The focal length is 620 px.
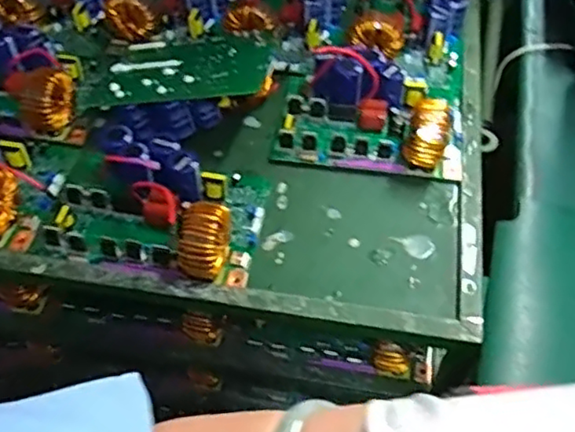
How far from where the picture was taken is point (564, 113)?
68.5cm

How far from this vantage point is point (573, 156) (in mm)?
653

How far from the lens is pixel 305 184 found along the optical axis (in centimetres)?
64.0

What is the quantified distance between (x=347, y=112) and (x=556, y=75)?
0.254 m

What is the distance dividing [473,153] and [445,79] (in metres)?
0.124

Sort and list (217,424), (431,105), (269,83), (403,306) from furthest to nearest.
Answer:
1. (269,83)
2. (431,105)
3. (403,306)
4. (217,424)

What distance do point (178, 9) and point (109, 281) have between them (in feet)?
1.394

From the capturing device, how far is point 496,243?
583 mm

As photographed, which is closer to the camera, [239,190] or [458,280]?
[458,280]

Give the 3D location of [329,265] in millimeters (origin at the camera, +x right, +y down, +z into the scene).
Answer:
(39, 46, 583)

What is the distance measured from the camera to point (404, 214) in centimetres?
61.3

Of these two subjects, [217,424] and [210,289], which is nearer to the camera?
[217,424]

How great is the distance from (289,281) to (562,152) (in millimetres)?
324

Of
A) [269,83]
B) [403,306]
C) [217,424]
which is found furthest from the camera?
[269,83]

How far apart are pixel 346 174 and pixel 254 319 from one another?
0.611 feet

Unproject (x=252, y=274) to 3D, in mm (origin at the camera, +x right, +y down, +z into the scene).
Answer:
(-32, 54, 575)

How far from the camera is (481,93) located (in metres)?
0.717

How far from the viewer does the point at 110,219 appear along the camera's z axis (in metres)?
0.602

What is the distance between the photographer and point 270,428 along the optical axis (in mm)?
323

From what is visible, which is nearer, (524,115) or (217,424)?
(217,424)

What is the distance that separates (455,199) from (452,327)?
14.5 cm

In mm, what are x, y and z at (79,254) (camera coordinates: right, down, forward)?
(-192, 36, 575)

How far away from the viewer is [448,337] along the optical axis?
527mm
